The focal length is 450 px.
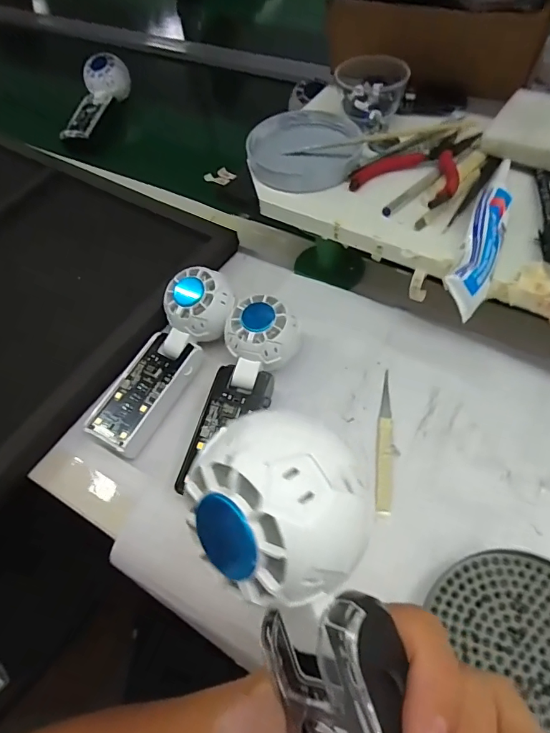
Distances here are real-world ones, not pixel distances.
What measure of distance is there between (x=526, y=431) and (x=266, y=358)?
0.671ft

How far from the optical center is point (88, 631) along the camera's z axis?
1.891ft

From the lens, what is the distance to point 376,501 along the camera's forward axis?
0.327 meters

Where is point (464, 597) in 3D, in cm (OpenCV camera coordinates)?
(11.9, 14.5, 28.5)

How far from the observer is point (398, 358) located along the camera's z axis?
38.8 cm

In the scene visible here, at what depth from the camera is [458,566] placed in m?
0.294

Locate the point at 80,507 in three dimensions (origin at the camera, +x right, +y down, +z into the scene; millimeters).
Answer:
(-155, 112, 361)

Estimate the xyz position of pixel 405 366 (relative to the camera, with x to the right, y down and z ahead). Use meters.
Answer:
(0.110, 0.000, 0.383)

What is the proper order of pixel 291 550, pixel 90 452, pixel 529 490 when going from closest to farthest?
pixel 291 550
pixel 529 490
pixel 90 452

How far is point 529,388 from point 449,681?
0.275 meters

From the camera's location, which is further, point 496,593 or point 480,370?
point 480,370

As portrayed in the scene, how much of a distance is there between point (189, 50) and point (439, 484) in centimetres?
131.5

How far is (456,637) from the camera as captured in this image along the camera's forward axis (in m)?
0.274

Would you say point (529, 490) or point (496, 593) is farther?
point (529, 490)

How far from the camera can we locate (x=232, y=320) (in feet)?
1.193

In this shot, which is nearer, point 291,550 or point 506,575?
point 291,550

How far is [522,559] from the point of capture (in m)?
0.293

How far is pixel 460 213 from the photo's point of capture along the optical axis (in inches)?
13.79

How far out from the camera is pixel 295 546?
128 millimetres

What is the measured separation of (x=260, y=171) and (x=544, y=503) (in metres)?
0.340

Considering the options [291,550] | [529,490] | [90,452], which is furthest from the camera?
[90,452]

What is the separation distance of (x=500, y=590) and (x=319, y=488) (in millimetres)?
224

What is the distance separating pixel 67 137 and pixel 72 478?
49.9 centimetres
